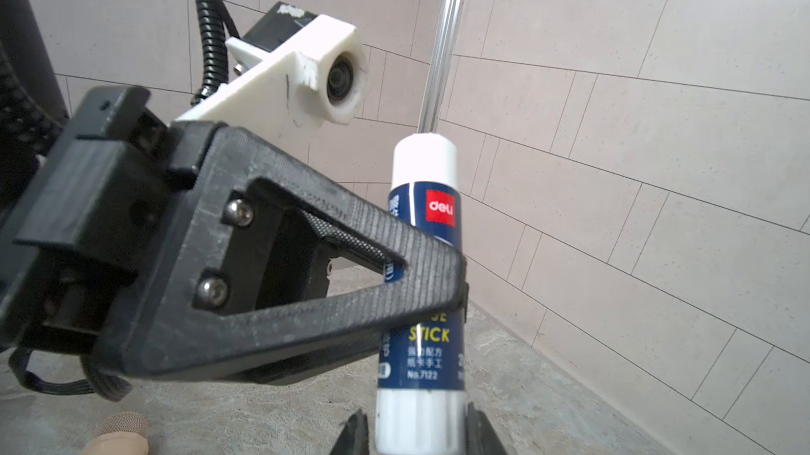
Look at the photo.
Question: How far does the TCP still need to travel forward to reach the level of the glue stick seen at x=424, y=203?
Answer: 1.5 in

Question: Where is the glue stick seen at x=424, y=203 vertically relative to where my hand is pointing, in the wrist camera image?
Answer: 1.9 in up

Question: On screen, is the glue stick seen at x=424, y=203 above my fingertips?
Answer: yes

